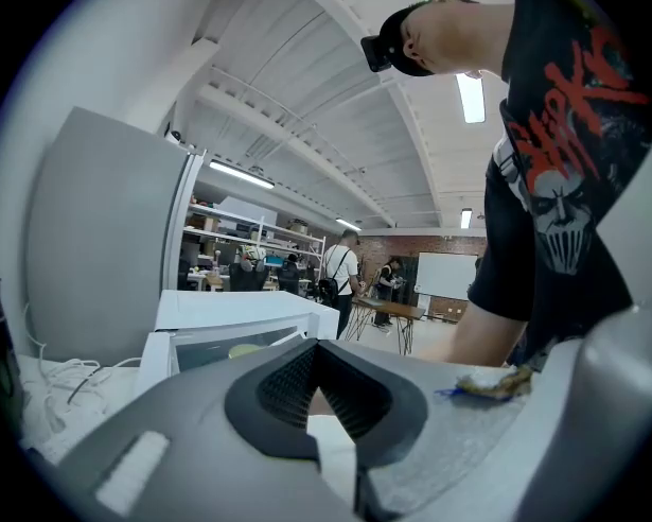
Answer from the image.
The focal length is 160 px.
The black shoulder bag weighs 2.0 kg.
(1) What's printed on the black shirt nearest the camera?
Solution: It has a pale, skull-like face with jagged red lettering above it.
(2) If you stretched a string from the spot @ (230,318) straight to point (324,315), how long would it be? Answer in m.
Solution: 0.24 m.
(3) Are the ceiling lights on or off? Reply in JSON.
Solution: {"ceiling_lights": "on"}
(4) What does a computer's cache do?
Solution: It keeps frequently used data close at hand so it can be accessed faster.
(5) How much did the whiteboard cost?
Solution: Can't tell from the photo.
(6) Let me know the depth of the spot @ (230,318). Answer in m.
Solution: 0.29 m.
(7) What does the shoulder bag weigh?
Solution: The shoulder bag weighs 2.0 kg.
